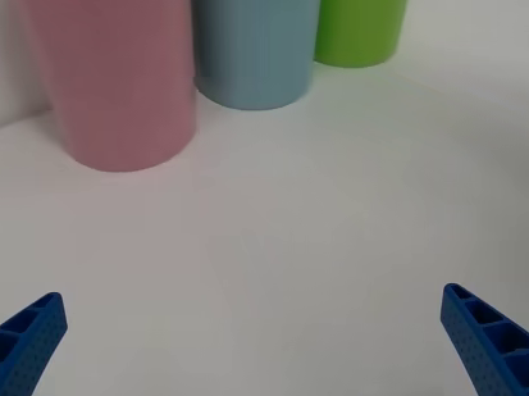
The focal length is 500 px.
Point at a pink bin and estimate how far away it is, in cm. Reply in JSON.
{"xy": [106, 14], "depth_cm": 41.2}
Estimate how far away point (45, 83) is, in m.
0.488
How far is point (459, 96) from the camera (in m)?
0.634
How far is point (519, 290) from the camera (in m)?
0.412
